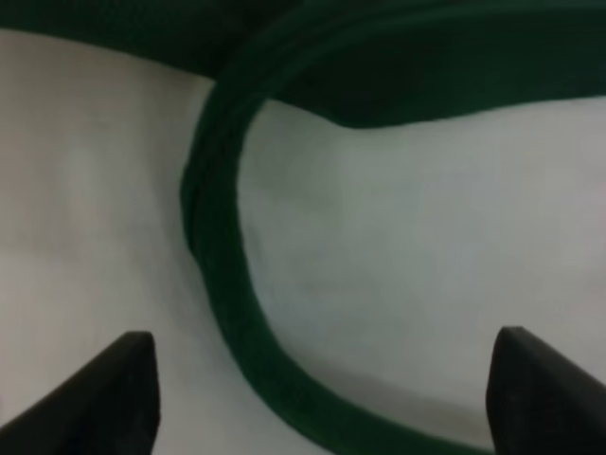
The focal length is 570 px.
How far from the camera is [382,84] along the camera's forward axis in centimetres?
16.9

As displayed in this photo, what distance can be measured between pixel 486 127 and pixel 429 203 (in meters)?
0.03

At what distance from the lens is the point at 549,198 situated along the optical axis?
18.5 cm

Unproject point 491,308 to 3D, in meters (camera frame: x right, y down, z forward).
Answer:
(0.064, 0.028, 0.195)

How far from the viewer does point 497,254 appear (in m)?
0.19

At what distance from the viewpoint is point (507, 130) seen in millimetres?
179

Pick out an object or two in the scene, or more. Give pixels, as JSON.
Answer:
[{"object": "cloth", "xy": [369, 90]}, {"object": "handle", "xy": [222, 285]}]

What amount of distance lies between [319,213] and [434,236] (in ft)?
0.13

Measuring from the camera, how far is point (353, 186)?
184mm

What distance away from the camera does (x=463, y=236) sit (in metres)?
0.19

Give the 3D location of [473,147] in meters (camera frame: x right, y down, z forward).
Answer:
(0.053, -0.024, 0.181)

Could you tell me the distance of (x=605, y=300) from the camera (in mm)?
193

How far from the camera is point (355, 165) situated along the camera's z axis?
0.598 ft

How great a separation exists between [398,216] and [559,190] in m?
0.05
